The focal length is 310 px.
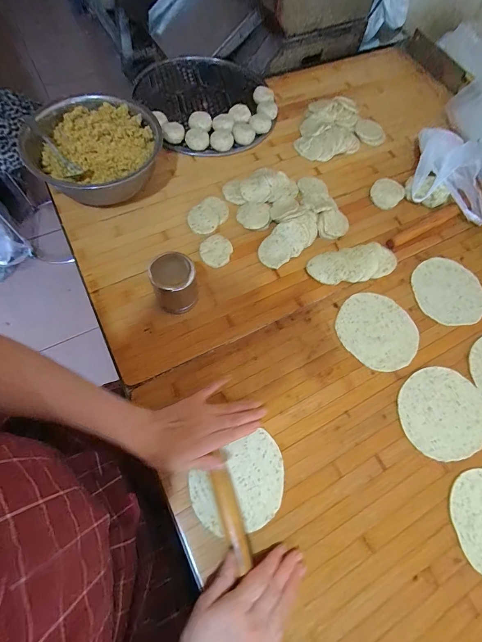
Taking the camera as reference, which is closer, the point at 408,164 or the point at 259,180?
the point at 259,180

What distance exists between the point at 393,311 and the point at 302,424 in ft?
0.82

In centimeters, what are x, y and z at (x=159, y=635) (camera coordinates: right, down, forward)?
(-9.7, 37.5, 36.5)

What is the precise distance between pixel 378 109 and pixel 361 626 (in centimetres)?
97.8

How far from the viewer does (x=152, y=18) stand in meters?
0.92

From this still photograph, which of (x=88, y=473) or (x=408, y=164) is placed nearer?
(x=88, y=473)

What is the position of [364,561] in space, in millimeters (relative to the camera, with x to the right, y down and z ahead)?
(152, 296, 377)

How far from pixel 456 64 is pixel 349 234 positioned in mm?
590

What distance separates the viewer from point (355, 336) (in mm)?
498

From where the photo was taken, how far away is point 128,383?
1.480 feet

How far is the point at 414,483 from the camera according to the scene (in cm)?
41.5

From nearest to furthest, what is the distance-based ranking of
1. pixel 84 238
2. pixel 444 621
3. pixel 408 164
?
1. pixel 444 621
2. pixel 84 238
3. pixel 408 164

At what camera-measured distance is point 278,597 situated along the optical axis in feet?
1.10

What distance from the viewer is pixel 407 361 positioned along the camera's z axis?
1.589 feet

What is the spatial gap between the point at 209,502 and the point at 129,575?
0.11 m

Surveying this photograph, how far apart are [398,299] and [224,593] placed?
19.09 inches

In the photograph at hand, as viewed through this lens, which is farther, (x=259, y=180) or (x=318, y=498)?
(x=259, y=180)

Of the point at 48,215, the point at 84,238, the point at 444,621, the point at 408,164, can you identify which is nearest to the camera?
the point at 444,621

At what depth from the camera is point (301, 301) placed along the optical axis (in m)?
0.52

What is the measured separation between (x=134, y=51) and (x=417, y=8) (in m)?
1.59

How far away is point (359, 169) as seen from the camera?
64.7 cm

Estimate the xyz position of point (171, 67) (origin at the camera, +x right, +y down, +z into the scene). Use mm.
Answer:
(-165, -606, 733)

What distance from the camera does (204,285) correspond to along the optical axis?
1.704ft
